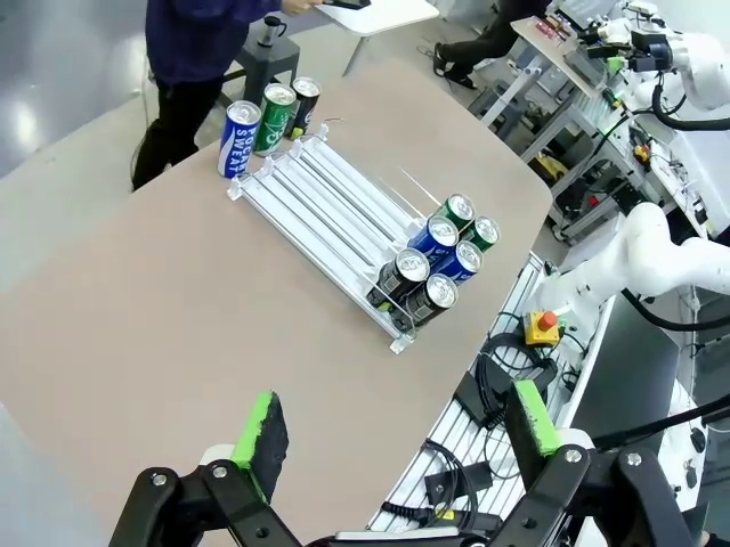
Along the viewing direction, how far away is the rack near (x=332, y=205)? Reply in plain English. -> In camera coordinates, the rack near (x=332, y=205) has a depth of 28.0 in.
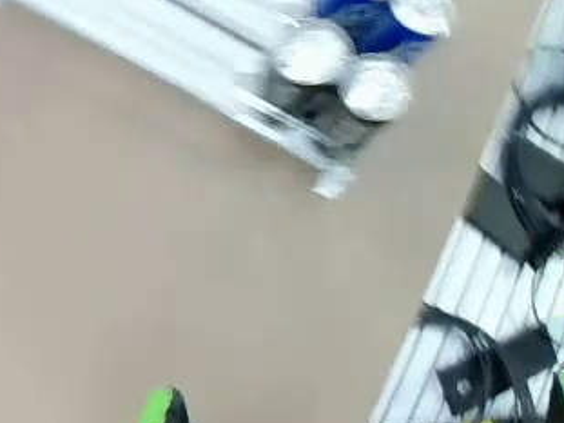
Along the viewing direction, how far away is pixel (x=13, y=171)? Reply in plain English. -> In camera coordinates, pixel (x=13, y=171) has a depth of 20.4 in.
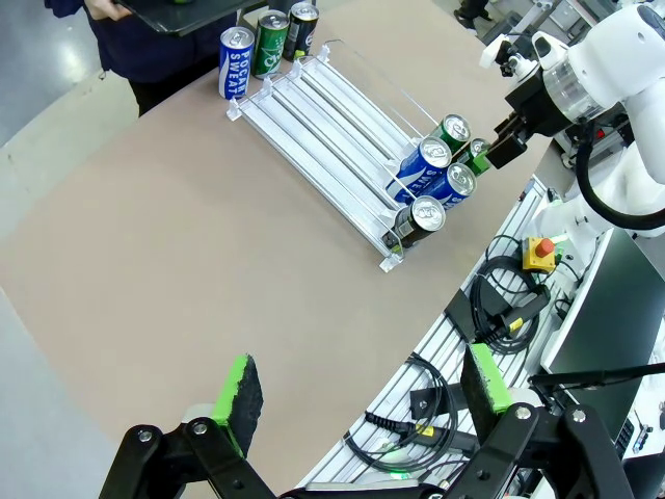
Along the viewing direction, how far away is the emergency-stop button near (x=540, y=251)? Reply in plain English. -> In camera coordinates, the emergency-stop button near (x=540, y=251) has a depth of 31.1 in.
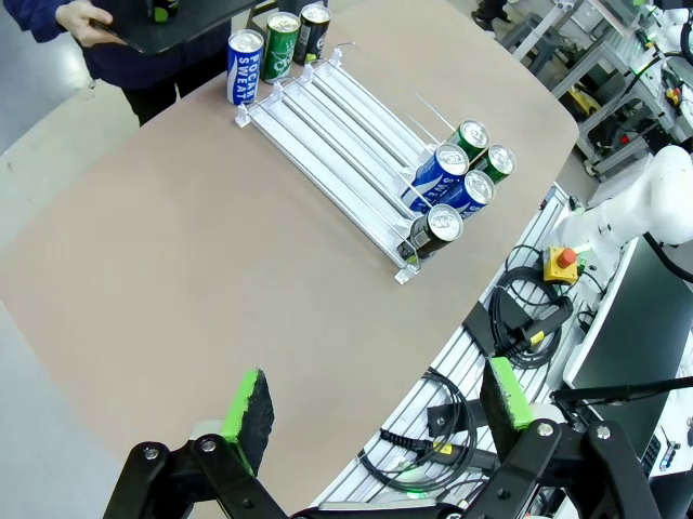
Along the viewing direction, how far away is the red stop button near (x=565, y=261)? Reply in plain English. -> In camera coordinates, the red stop button near (x=565, y=261) has a depth of 30.8 in.
